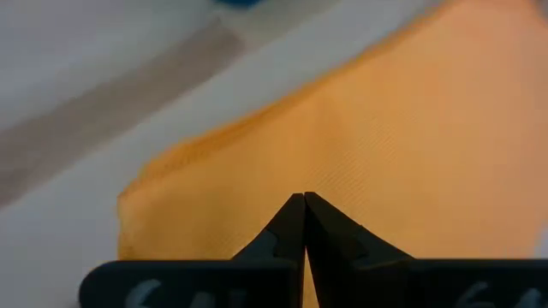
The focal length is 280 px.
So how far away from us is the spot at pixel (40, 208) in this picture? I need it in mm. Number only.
105
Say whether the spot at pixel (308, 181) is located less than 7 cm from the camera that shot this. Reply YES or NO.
NO.
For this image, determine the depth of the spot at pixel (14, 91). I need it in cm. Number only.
12.0
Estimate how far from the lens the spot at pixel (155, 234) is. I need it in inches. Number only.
4.4
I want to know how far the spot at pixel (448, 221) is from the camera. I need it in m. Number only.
0.153
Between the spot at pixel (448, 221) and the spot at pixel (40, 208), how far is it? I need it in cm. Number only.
19.3
